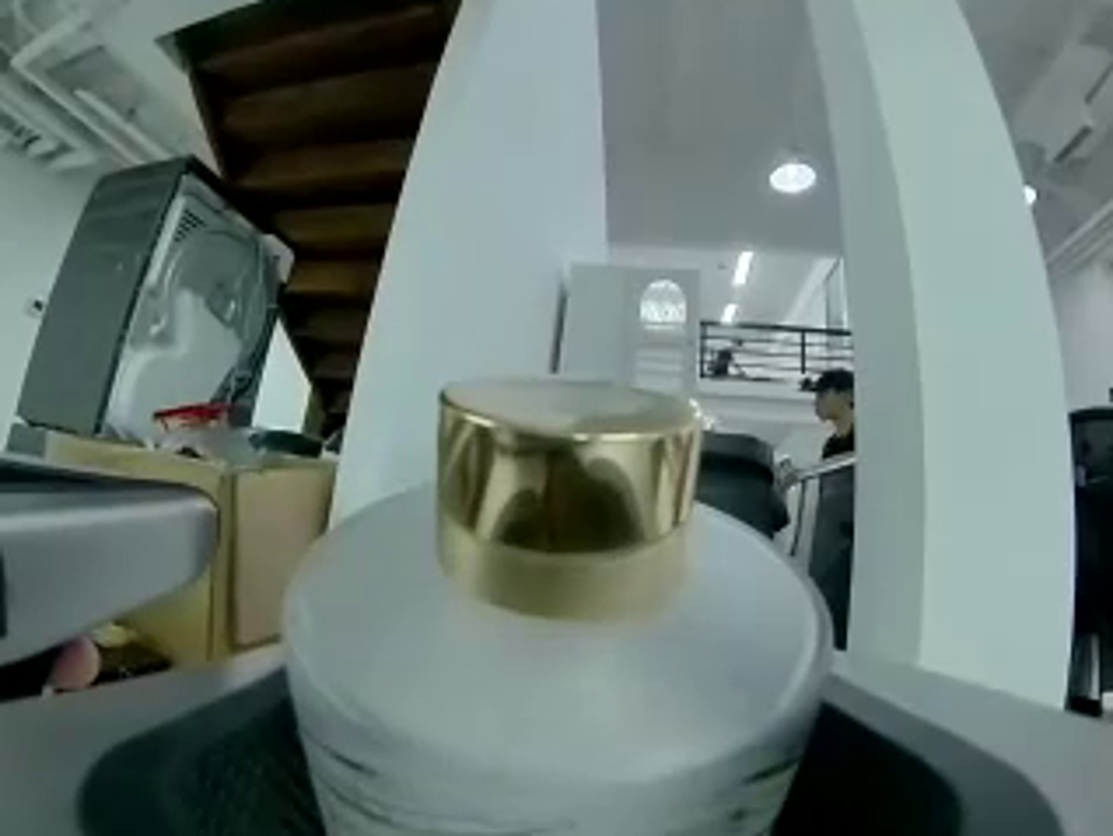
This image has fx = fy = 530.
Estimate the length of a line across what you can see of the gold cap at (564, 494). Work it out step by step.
Actual span ≈ 2.9 cm
Edge pixels: (439, 494), (694, 494)
Apparent span = 694 - 439 = 255 px
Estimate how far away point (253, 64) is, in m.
1.682
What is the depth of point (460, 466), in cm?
5.8
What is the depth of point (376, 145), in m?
1.935
